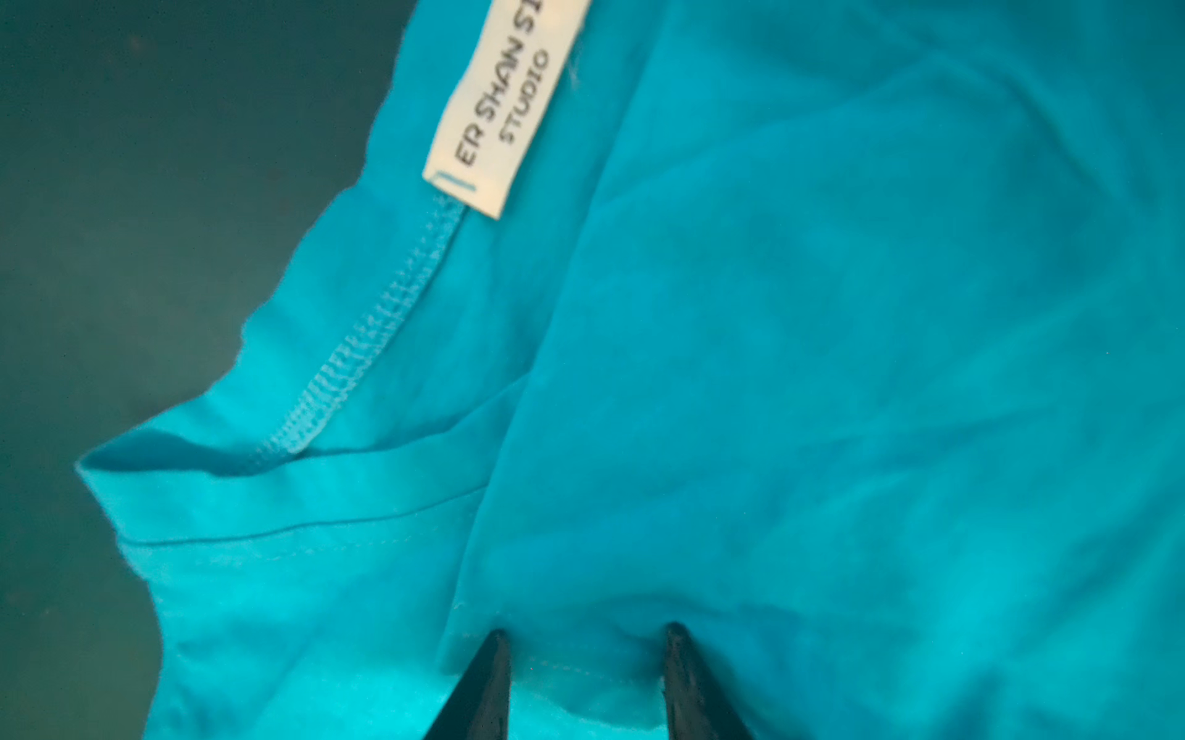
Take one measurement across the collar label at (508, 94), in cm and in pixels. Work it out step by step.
Physical size ≈ 1.6 cm
Edge pixels: (464, 75), (545, 111)
Apparent size = √((545 - 464)² + (111 - 75)²) = 89 px
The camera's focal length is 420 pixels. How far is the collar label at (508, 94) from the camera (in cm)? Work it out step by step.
Distance = focal length · physical size / apparent size = 420 · 1.6 / 89 = 7.6 cm
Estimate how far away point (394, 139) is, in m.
0.080
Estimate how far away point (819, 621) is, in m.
0.093
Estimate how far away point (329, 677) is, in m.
0.099
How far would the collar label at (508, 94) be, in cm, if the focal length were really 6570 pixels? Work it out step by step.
Distance = focal length · physical size / apparent size = 6570 · 1.6 / 89 = 118.1 cm
